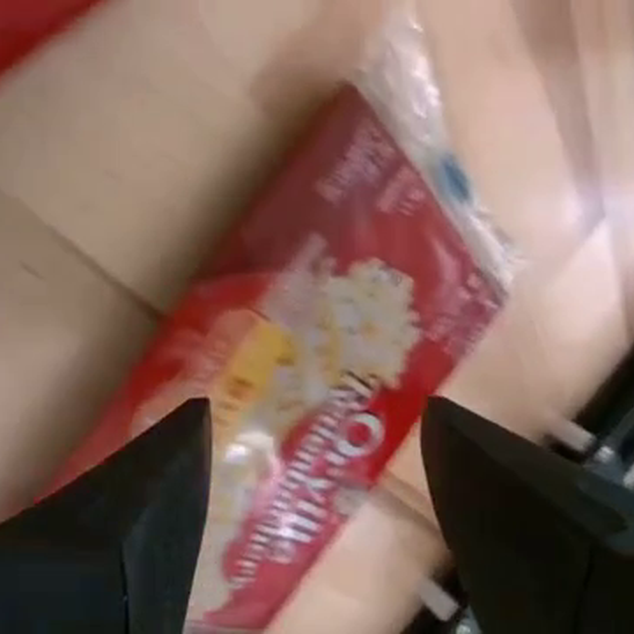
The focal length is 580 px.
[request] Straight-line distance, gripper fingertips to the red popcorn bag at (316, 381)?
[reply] 1.5 inches
